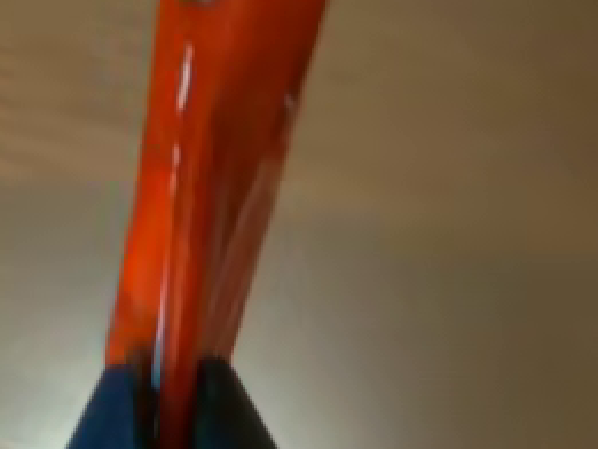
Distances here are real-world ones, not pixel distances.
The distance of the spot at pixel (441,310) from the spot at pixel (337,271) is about 53 mm.
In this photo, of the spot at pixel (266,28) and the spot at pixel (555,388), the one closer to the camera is the spot at pixel (266,28).
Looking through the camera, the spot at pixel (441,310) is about 393 mm away.
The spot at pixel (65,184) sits 396 mm from the camera.
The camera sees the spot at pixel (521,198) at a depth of 389 mm.
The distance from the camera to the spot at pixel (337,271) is 394 mm.
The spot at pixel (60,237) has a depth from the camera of 397 mm.
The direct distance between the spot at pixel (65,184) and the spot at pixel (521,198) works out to 234 mm.
